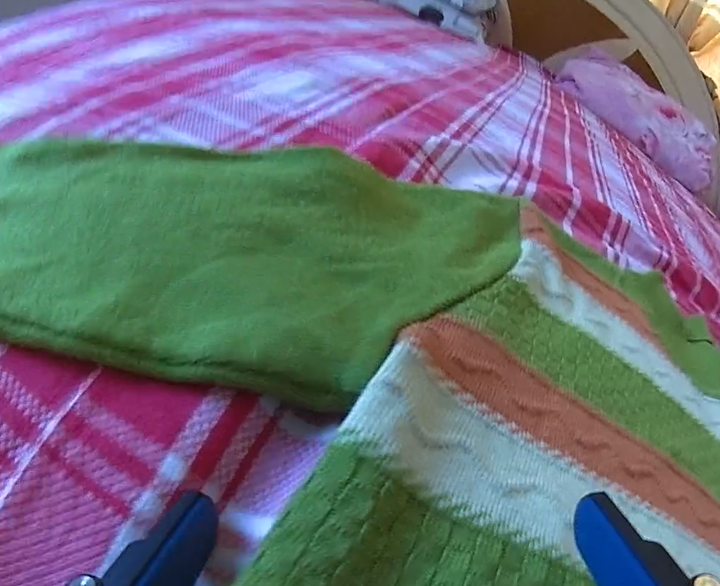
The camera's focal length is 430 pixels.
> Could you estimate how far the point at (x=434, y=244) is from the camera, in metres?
0.20
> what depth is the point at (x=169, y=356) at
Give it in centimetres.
12
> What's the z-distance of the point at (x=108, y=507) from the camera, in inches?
3
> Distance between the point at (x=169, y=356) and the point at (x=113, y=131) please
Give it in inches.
7
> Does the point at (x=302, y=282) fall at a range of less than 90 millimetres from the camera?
No.
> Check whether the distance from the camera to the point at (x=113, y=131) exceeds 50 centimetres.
No.
